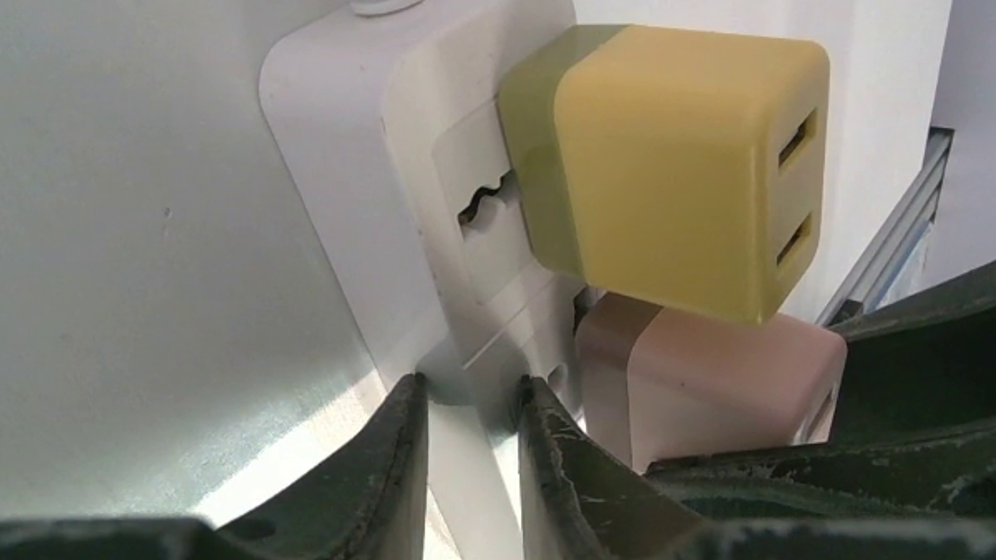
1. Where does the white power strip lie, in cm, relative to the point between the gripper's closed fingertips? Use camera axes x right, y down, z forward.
[-1.3, -4.8, -5.0]
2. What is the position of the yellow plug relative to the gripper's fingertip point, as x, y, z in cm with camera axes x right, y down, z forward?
[2.6, -4.3, -5.1]
